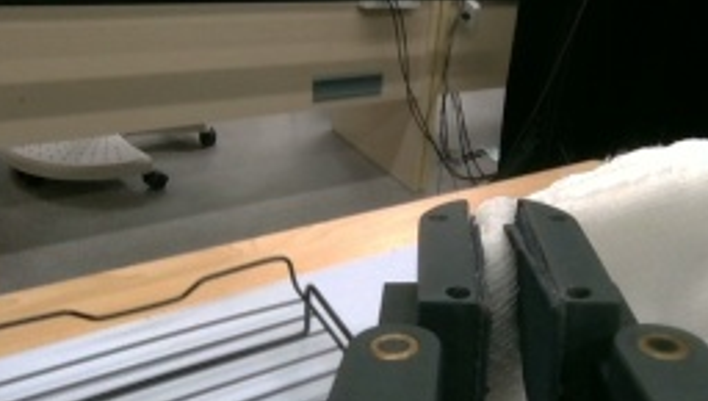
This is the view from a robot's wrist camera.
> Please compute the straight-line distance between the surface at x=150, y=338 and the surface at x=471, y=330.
0.374 m
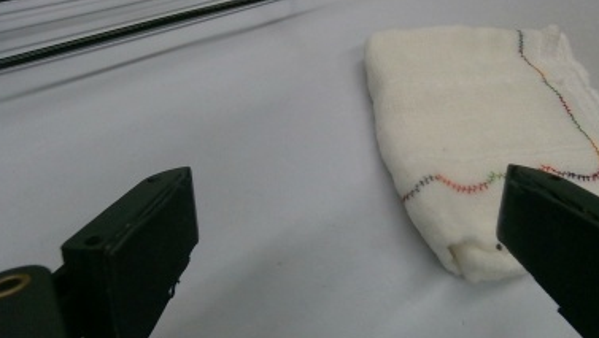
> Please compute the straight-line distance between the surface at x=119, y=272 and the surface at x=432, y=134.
0.138 m
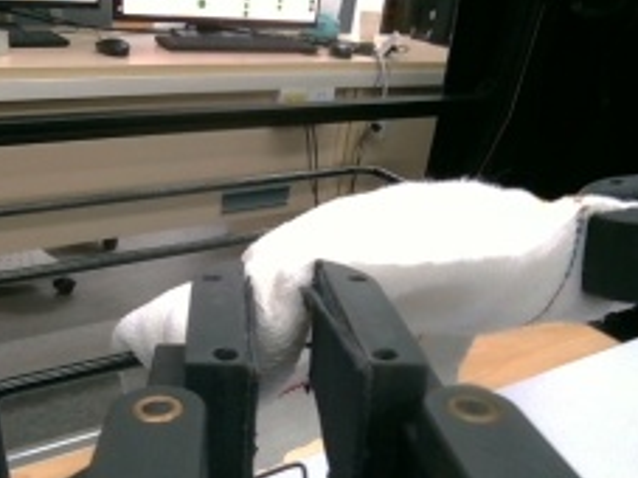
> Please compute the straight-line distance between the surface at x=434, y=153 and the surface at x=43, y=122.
1.014 m
